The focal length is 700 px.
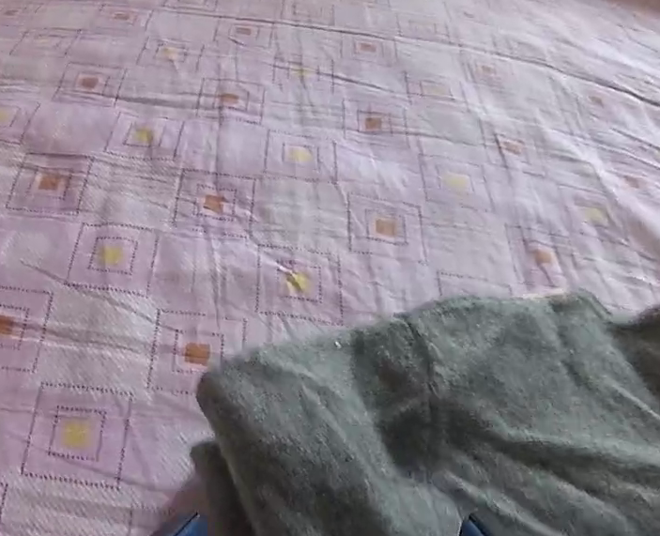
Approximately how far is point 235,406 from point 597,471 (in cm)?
13.8

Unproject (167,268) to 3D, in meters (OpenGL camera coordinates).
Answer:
(-0.071, 0.001, -0.304)

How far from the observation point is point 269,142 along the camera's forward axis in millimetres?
376

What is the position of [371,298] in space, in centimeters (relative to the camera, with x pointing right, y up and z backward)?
(1.8, -1.4, -31.3)

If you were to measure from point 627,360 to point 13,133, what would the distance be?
0.329 m

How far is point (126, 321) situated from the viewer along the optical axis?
0.280 metres

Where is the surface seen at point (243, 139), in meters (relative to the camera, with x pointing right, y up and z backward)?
(-0.046, 0.070, -0.372)

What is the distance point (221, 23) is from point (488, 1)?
0.238m

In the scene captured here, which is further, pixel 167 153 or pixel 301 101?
pixel 301 101

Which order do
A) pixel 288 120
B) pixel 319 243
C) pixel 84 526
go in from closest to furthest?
pixel 84 526 → pixel 319 243 → pixel 288 120

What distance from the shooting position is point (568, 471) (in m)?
0.242

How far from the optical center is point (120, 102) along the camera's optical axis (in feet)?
1.242

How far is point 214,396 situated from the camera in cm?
21.8

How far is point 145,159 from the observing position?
0.350 meters

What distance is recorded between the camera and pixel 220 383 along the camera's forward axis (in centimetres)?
22.1

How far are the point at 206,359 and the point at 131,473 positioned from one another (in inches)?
2.27

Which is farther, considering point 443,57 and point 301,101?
point 443,57

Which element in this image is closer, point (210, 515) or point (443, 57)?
point (210, 515)

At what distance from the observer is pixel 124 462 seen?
0.782 feet

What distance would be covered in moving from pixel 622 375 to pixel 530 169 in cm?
15.3

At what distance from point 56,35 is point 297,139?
7.28 inches

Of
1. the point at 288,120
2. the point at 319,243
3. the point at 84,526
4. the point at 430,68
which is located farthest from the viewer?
the point at 430,68

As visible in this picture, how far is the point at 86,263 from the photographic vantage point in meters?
0.297
